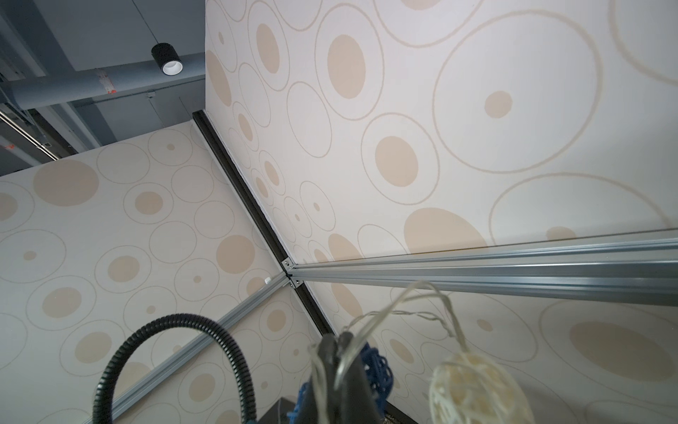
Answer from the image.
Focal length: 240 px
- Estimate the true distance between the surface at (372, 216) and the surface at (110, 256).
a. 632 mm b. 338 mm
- a
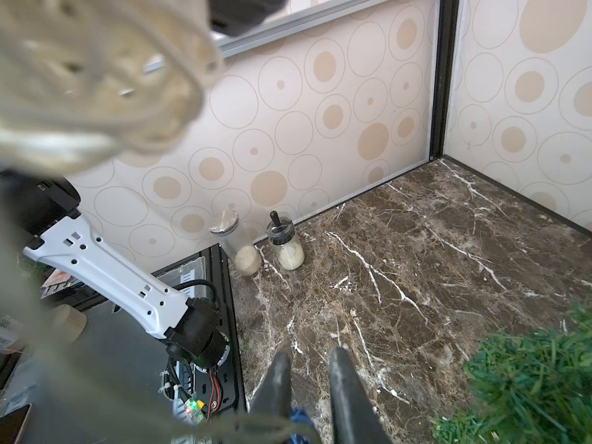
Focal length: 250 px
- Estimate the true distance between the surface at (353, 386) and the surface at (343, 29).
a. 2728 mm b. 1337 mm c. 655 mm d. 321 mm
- c
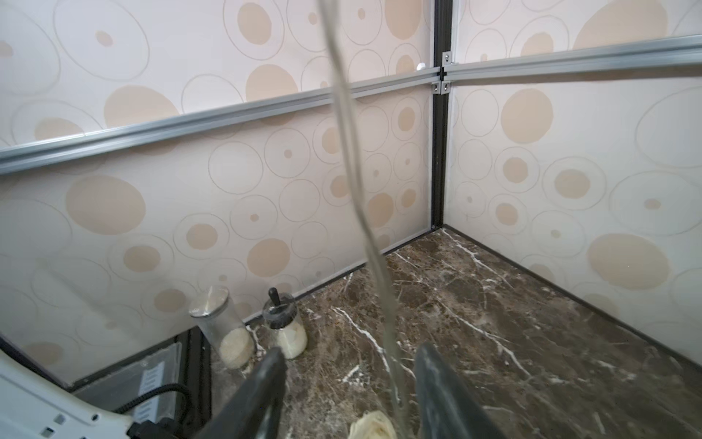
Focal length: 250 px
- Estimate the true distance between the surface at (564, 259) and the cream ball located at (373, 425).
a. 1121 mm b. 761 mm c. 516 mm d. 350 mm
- c
